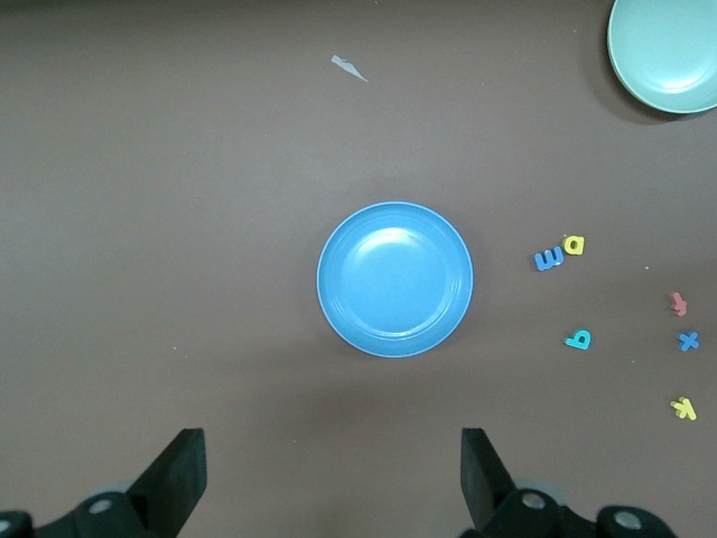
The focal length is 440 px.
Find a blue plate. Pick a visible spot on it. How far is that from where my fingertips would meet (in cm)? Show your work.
Where the fingertips would meet: pixel (334, 438), depth ≈ 16.4 cm
Blue plate: pixel (394, 279), depth ≈ 56.4 cm
Ahead = object depth - fingertip depth = 56.4 - 16.4 = 40.0 cm
Right of the fingertips ≈ 5.3 cm
Down from the fingertips ≈ -5.5 cm
Distance = sqrt(ahead^2 + right^2 + down^2) = sqrt(40.0^2 + 5.3^2 + (-5.5)^2) = 40.7 cm
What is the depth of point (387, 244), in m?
0.561
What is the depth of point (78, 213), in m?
0.559
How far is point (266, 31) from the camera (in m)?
0.548
